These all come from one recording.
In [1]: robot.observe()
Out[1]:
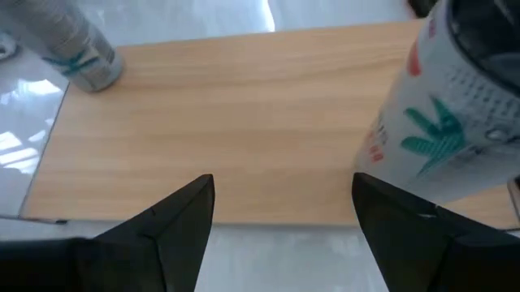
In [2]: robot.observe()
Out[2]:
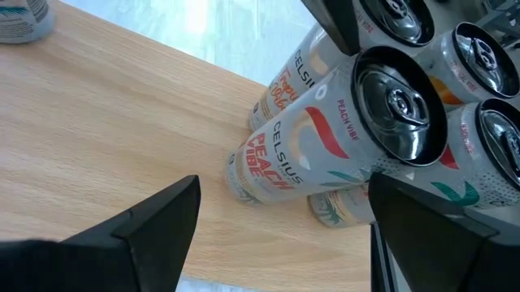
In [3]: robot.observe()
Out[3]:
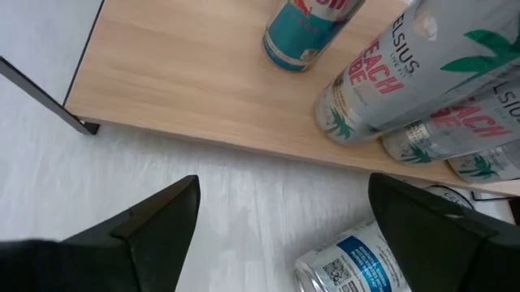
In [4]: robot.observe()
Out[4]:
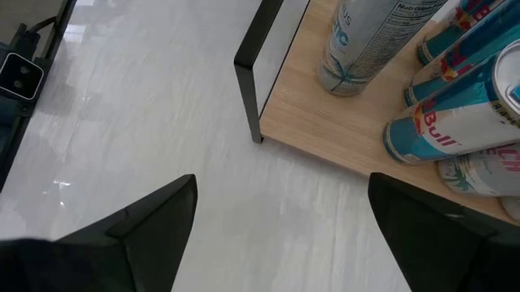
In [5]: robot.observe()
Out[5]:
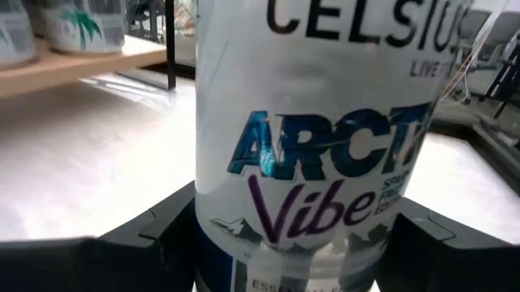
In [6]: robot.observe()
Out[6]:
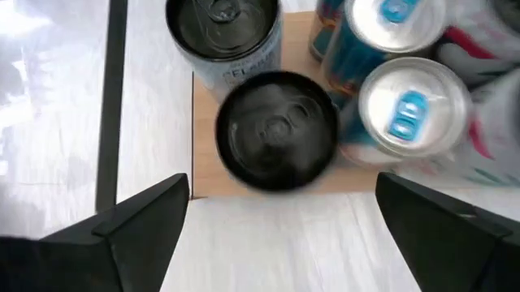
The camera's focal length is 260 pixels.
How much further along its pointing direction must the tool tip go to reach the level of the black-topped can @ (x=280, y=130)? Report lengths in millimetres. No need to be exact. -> Approx. 15 millimeters.
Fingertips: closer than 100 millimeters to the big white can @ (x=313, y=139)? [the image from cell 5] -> Yep.
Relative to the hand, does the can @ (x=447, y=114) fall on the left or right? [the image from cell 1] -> Right.
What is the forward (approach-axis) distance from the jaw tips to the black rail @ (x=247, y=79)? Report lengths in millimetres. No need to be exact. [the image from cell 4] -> Approx. 62 millimeters.
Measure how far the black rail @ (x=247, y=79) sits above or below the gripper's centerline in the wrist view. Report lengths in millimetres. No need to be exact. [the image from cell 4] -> Up 38 millimeters.
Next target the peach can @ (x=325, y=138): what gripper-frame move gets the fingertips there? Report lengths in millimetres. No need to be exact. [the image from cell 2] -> Right 22 millimeters; up 14 millimeters; forward 26 millimeters.
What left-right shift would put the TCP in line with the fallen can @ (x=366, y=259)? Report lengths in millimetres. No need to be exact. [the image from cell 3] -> Right 68 millimeters.
